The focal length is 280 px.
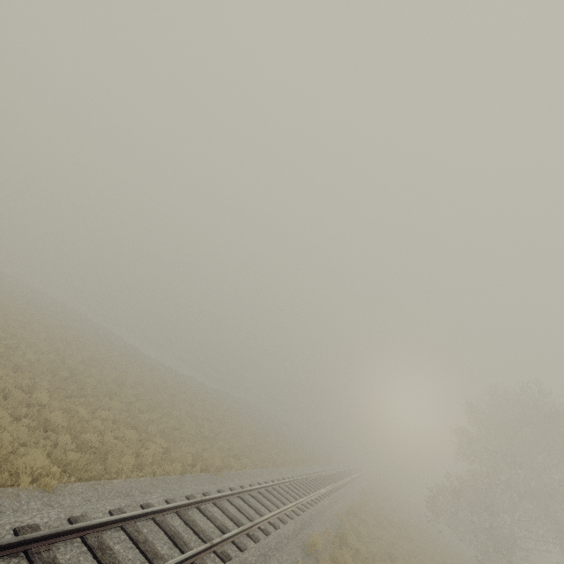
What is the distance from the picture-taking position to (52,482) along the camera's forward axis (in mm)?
6770

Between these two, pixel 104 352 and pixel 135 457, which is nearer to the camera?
pixel 135 457

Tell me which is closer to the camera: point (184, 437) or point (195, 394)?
point (184, 437)

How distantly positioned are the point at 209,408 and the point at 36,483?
23402 millimetres

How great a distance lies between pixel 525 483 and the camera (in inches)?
962

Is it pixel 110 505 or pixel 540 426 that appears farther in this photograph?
pixel 540 426

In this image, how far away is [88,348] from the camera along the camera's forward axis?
80.1 feet

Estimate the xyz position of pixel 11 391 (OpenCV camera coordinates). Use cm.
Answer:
(-1077, 436, 1121)

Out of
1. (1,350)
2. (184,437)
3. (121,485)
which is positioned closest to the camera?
(121,485)

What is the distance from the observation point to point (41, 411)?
10.1 m

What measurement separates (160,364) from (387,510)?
3273 cm

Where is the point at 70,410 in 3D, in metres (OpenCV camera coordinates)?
(-9.27, 5.63, 12.39)

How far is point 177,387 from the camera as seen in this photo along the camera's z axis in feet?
102

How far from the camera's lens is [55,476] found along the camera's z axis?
7.25 meters

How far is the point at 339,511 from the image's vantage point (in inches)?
749

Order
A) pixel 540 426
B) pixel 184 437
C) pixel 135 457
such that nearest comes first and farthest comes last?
pixel 135 457 < pixel 184 437 < pixel 540 426

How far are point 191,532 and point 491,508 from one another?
28268 millimetres

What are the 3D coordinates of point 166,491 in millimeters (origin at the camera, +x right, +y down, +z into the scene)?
(-3904, 7051, 9500)

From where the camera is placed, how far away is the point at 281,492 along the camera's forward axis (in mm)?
15367

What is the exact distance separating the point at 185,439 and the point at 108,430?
19.5 feet

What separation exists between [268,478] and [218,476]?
491 centimetres

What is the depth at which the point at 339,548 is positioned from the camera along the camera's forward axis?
14.1 meters

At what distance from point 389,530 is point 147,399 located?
2057 centimetres
